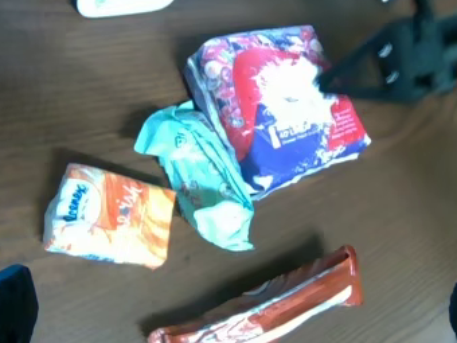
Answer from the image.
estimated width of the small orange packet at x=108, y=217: 53 millimeters
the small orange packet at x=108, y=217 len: 75 millimeters
